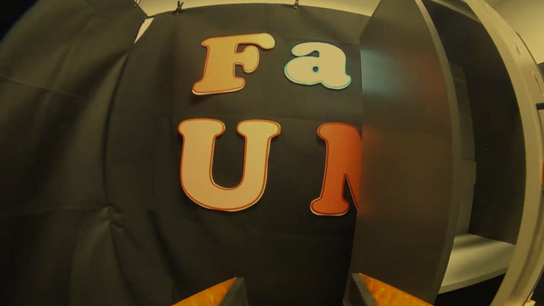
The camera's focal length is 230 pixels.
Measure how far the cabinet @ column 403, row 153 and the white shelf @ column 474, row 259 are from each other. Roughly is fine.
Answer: around 10 in
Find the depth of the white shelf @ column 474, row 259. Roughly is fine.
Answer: around 9 in
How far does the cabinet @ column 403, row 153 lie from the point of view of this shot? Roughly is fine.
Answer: around 12 in
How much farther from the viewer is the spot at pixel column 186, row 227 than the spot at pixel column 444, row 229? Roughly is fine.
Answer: around 18 in
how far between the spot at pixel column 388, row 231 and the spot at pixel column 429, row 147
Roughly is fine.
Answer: around 7 in
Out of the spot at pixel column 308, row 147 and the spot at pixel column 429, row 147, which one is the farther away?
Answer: the spot at pixel column 308, row 147
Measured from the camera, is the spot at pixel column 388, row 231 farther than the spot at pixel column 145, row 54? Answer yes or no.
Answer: no
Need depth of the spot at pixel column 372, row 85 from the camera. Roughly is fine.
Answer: around 18 in
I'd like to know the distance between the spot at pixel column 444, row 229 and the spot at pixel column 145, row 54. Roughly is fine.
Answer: around 41 in
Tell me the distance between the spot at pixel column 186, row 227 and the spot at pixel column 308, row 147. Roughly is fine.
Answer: around 18 in
